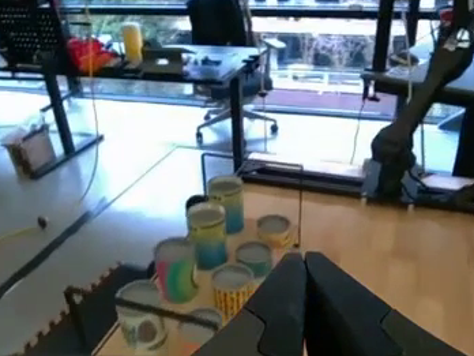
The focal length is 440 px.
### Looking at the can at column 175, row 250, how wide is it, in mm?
The can at column 175, row 250 has a width of 60 millimetres.

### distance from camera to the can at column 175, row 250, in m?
The camera sees the can at column 175, row 250 at a depth of 0.697 metres.

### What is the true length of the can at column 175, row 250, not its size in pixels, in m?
Along its longest axis, the can at column 175, row 250 measures 0.104 metres.

